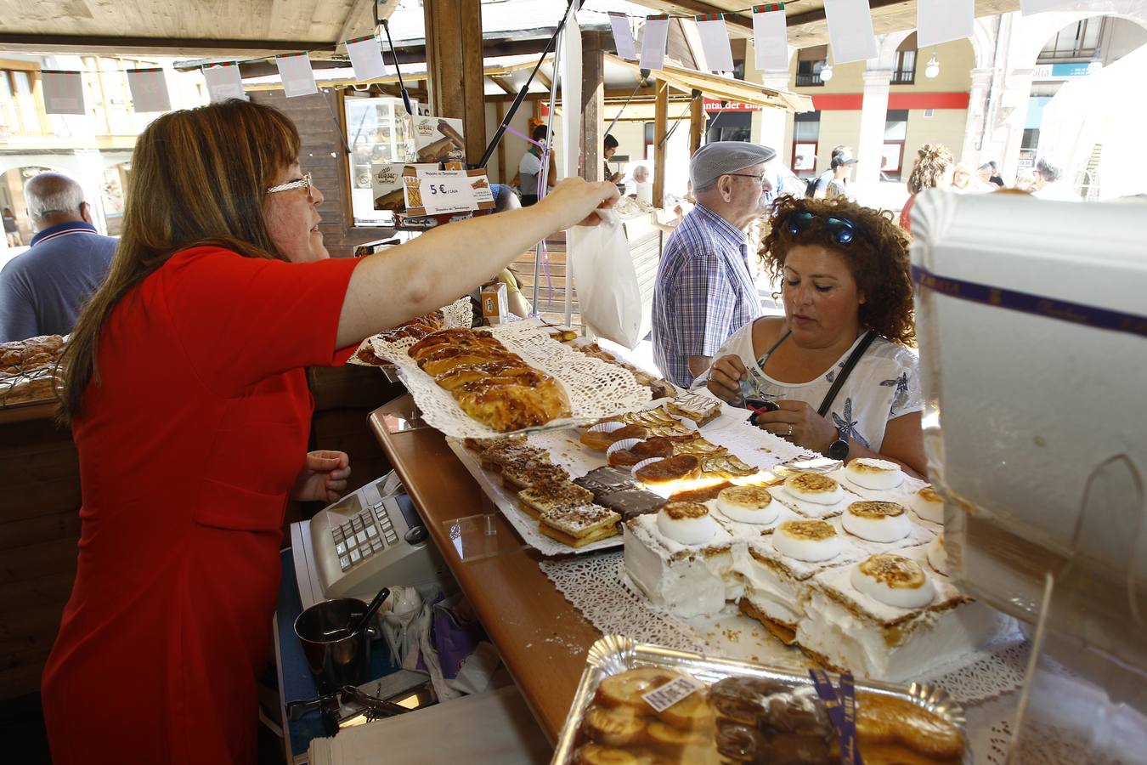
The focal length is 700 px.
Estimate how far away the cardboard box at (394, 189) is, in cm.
315.2
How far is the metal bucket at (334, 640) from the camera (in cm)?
182.5
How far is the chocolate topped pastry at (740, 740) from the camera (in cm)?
75.3
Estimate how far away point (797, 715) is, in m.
0.772
